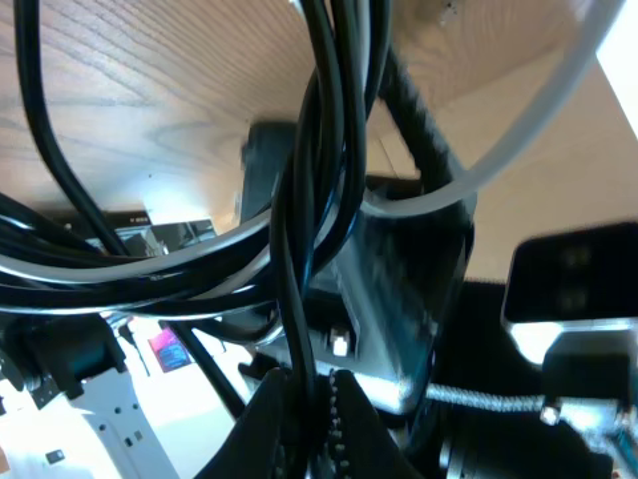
Judging by eye, the surface at (120, 381) is 0.405 meters from the camera.
Along the camera's viewing axis, the surface at (130, 37) is 0.220 meters out.
In the real scene, the surface at (120, 351) and the surface at (420, 31) are separated by 0.419 meters, point to point.
Between the surface at (0, 73) and the surface at (420, 31), the nearer to the camera turns out to be the surface at (0, 73).
The camera is separated from the surface at (259, 405) by 0.074 meters.
